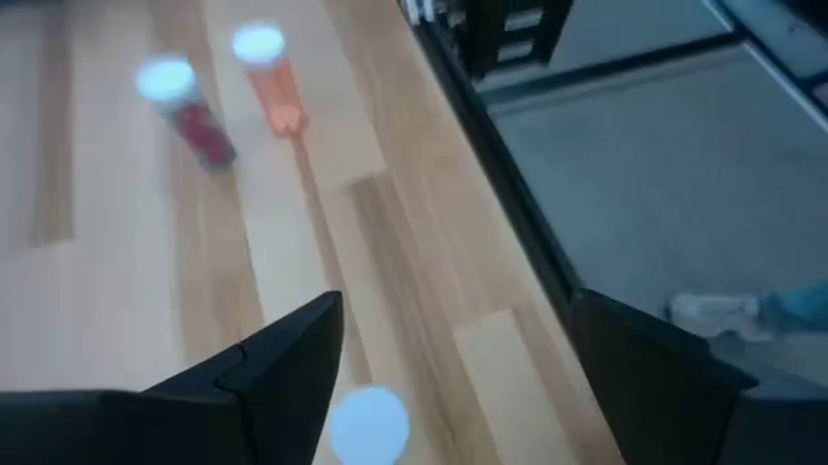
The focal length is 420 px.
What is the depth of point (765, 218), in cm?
119.7
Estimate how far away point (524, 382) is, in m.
0.20
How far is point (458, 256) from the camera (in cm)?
22.9
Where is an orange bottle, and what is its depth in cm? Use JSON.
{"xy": [260, 49], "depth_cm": 21.2}
